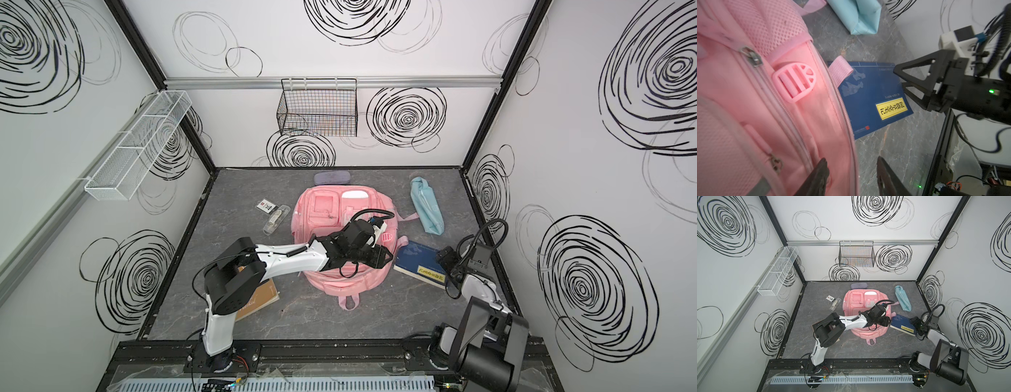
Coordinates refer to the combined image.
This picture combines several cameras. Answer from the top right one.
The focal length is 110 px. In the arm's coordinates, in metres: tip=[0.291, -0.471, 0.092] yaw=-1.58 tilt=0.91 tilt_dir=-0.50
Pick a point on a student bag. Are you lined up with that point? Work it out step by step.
Student bag: at (748, 101)
Spot straight below the gripper: (823, 152)
Offset right in the image ≈ -0.083 m
Offset up in the image ≈ 0.047 m
Image right, in the arm's axes = (cos(yaw), sin(yaw)) = (cos(-1.58), sin(-1.58)) = (-0.009, -1.000)
Image up, in the arm's axes = (-sin(yaw), cos(yaw)) = (1.000, -0.009)
Move = offset right · image right + offset up · image up = -0.083 · (-0.009, -1.000) + 0.047 · (1.000, -0.009) = (0.048, 0.083) m
New position = tip + move = (0.291, -0.471) + (0.048, 0.083) = (0.339, -0.388) m
Length of the move = √(0.048² + 0.083²) = 0.096 m
Lined up (within 0.02 m)? 0.096 ≥ 0.02, so no
